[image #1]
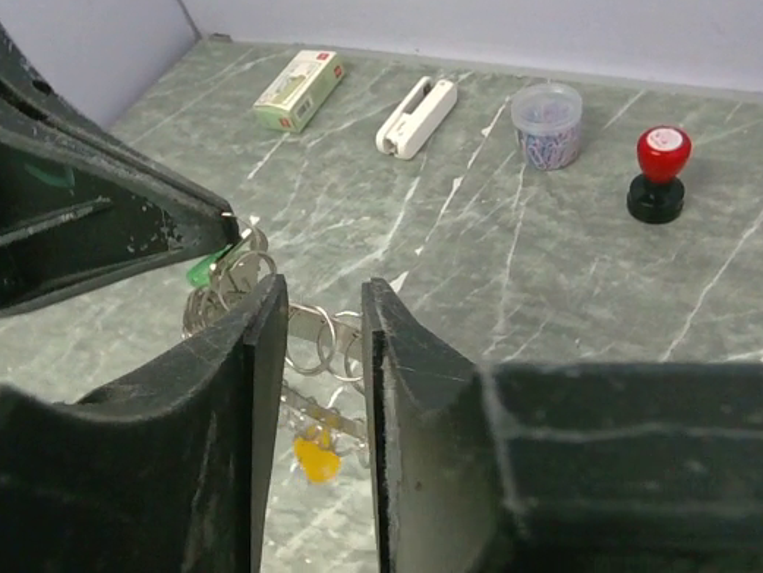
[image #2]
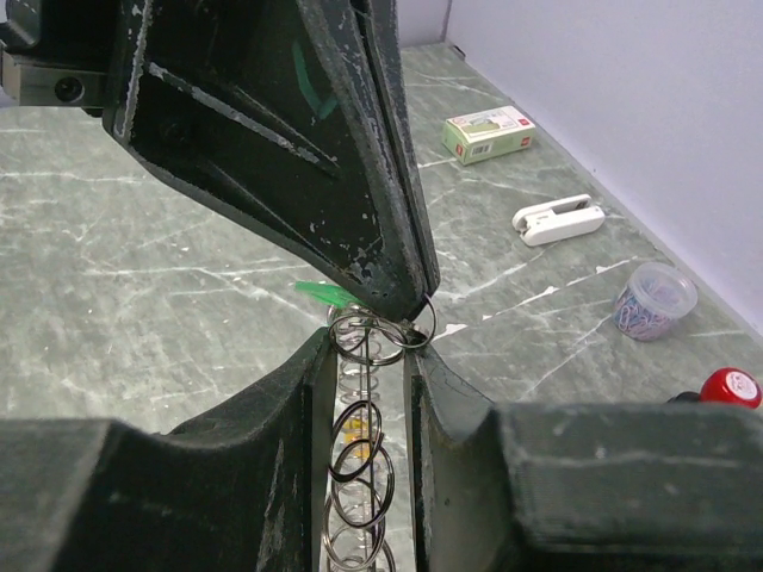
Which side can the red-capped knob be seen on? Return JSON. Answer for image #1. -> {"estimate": "right"}
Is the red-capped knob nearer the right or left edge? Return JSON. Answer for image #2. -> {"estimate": "right"}
